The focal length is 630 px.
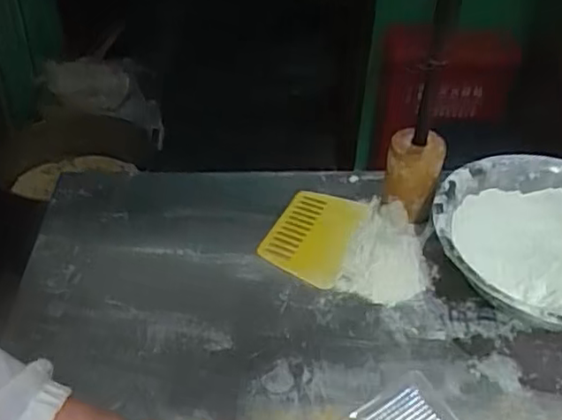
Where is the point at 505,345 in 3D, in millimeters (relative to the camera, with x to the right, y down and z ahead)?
(258, 156, 731)

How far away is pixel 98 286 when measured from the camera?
78.7 centimetres

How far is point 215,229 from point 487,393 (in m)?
0.398

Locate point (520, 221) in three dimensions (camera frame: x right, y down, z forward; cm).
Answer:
(32.1, 1.6, 84.6)

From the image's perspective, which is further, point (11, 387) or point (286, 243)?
point (286, 243)

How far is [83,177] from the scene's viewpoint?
0.942 meters

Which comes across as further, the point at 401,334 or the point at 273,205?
the point at 273,205

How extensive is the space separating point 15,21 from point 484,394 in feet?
5.488

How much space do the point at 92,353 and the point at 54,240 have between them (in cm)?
21.0

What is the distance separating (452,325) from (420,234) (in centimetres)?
15.3

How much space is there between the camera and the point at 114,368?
705 millimetres

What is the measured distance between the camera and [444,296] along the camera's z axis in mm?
783

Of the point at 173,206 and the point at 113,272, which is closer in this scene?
the point at 113,272

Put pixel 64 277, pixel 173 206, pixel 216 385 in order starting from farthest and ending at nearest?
1. pixel 173 206
2. pixel 64 277
3. pixel 216 385

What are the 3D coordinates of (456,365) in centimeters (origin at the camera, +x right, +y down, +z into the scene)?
(19.6, 17.4, 70.8)

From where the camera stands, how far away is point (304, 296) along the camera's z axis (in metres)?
0.777

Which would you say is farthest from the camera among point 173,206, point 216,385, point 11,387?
point 173,206

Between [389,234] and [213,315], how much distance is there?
26.0cm

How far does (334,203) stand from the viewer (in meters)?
0.911

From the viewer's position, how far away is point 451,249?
73.8 cm

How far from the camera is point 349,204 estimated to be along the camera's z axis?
908mm

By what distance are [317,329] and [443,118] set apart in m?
1.363

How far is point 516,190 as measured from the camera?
0.874 meters
